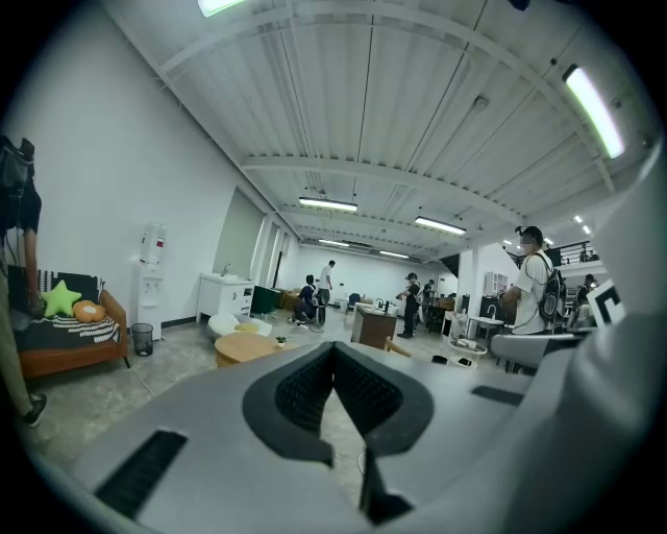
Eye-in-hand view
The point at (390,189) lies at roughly 2.609 m from the camera.
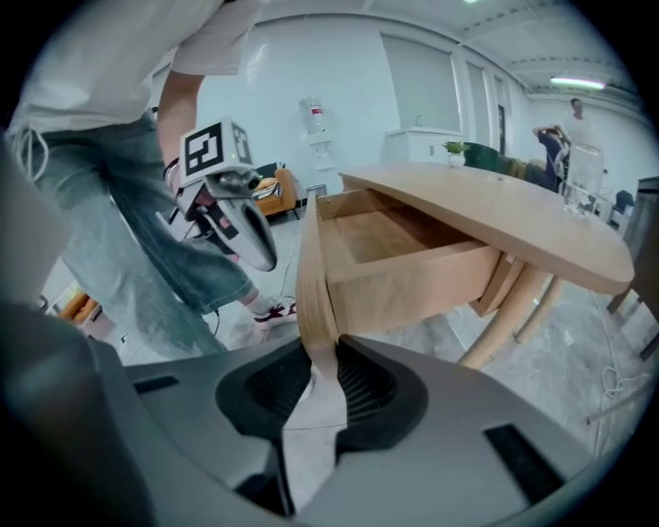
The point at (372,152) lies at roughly 1.800 m from the camera.
